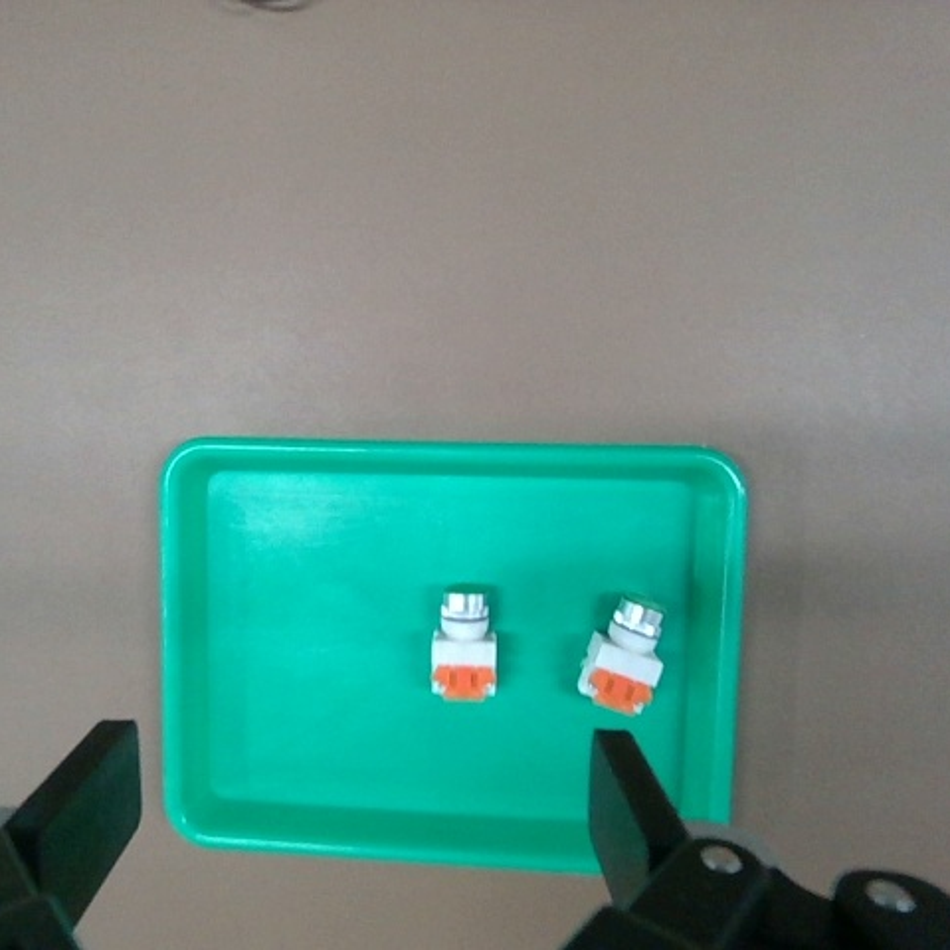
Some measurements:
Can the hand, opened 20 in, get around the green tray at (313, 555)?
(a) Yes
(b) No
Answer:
(a)
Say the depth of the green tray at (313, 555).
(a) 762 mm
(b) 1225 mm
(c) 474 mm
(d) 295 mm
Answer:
(c)
